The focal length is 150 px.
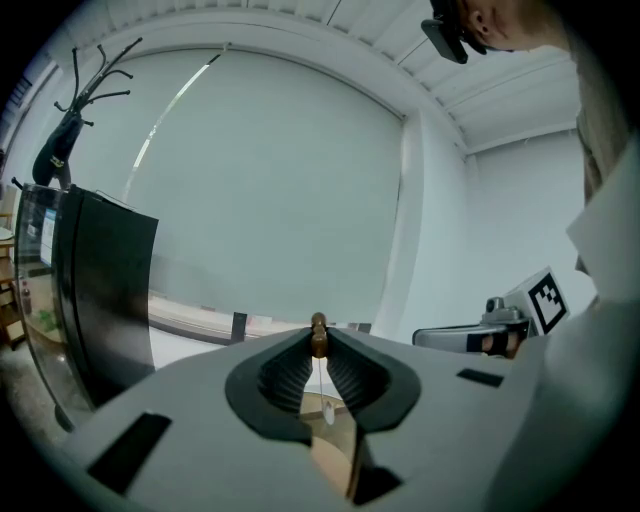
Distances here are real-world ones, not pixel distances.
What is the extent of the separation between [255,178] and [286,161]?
7.68 inches

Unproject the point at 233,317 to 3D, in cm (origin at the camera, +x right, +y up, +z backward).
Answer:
(-47.5, -34.4, -73.2)

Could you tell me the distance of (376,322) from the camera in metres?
0.999

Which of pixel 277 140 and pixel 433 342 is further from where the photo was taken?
pixel 277 140

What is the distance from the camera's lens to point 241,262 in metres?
0.691

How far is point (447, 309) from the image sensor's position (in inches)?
42.98

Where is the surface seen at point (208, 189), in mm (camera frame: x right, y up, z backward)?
(-548, 325, -610)

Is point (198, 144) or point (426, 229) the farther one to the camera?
point (426, 229)

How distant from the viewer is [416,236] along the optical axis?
2.881 ft

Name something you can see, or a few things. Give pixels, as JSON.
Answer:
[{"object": "black panel", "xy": [99, 289]}, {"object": "coat stand", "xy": [78, 103]}]

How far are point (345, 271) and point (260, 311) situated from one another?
52.9 centimetres

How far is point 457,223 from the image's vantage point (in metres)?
1.092

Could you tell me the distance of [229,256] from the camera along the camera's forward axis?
26.38 inches

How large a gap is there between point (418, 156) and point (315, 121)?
2.648 feet

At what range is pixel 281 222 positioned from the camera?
75.0 centimetres

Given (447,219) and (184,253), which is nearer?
(184,253)

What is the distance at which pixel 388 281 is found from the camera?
99.9 cm

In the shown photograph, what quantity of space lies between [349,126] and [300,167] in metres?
0.528
